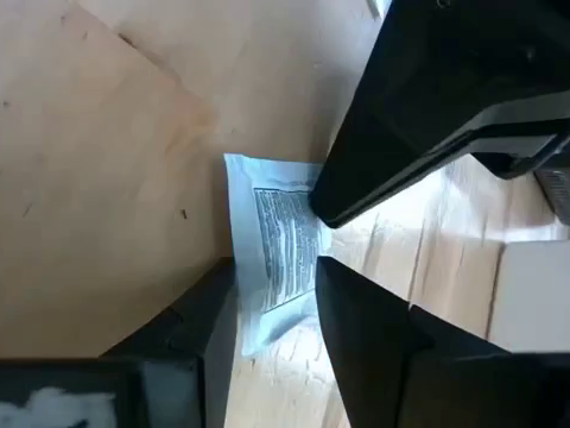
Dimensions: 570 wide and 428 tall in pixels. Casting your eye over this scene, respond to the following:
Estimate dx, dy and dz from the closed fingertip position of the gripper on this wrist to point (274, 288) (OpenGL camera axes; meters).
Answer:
(-0.004, -0.004, -0.008)

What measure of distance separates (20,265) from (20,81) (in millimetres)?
35

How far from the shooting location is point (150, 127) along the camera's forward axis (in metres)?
0.089

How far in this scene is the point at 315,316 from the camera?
136 millimetres

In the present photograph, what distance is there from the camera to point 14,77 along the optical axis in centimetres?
6.8

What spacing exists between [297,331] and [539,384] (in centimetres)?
9.6

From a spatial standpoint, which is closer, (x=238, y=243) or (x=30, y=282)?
(x=30, y=282)

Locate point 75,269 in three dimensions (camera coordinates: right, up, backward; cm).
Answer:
(-4.4, -1.2, -7.7)

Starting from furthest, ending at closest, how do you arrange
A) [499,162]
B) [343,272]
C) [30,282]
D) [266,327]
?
[499,162] → [266,327] → [343,272] → [30,282]

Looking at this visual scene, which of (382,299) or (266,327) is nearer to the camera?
(382,299)

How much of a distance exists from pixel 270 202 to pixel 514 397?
0.082m

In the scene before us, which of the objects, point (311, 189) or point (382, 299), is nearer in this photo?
point (382, 299)

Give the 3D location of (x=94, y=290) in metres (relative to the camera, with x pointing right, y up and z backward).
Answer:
(-0.041, -0.017, -0.080)

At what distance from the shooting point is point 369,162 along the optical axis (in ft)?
0.374

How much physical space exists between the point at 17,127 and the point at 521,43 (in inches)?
4.26

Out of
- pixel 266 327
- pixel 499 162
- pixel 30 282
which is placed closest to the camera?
pixel 30 282

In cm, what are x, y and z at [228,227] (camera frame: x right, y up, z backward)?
(-1.6, -0.4, -10.7)

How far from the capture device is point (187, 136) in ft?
0.315

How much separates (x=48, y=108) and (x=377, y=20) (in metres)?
0.137

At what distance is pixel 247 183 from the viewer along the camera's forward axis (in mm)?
109

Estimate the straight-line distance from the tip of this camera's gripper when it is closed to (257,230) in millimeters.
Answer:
16

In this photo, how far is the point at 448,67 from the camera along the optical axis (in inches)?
4.06

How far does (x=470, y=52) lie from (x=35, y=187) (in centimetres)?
10.4

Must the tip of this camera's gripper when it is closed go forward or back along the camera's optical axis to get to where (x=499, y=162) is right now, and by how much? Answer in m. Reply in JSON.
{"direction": "forward", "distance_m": 0.054}

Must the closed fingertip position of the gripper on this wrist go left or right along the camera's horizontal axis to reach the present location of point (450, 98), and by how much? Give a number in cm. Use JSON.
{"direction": "right", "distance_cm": 4.1}

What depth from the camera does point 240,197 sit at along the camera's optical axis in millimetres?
107

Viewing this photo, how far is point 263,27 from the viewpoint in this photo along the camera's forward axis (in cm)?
11.5
